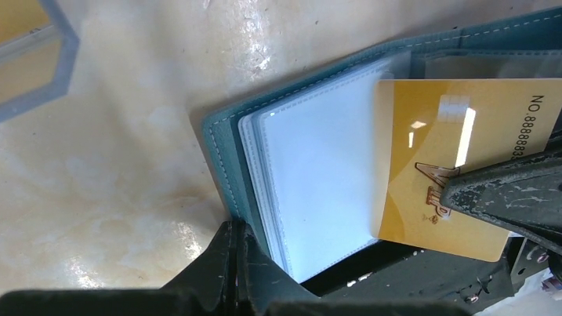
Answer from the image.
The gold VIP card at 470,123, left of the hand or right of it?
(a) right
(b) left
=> (a)
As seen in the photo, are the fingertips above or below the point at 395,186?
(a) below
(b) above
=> (a)
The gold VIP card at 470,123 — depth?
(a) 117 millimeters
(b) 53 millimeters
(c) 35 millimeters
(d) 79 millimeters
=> (a)
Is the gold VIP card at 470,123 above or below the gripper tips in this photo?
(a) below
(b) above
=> (b)
